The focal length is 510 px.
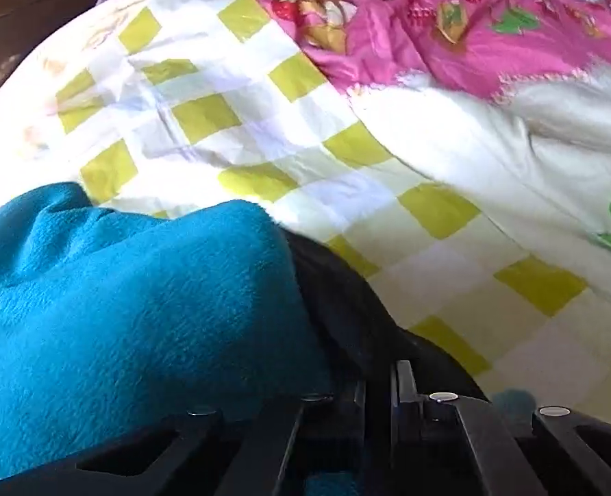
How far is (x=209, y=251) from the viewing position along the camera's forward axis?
12.4 centimetres

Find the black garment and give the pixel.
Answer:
(357, 320)

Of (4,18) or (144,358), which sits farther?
(4,18)

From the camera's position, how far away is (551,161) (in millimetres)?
393

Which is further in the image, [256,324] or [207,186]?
[207,186]

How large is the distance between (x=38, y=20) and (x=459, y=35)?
0.628 m

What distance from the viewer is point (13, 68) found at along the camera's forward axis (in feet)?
2.201

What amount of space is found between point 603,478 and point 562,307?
0.283 meters

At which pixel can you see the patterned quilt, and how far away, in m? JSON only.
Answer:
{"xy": [521, 149], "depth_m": 0.400}

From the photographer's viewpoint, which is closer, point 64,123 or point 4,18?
point 64,123

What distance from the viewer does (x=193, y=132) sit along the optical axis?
45.9 centimetres

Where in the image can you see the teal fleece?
(61, 327)

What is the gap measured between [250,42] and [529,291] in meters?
0.380

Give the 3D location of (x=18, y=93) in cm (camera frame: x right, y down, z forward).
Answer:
(-40.5, -21.0, 60.9)

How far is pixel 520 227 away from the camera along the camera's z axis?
378mm

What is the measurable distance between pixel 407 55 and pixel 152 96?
29.7 cm

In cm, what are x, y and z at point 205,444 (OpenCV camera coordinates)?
(-1.7, 3.2, 7.8)

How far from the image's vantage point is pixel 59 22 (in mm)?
670

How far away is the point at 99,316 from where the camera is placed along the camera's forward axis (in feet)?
0.376

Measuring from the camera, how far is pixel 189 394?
10.1 cm
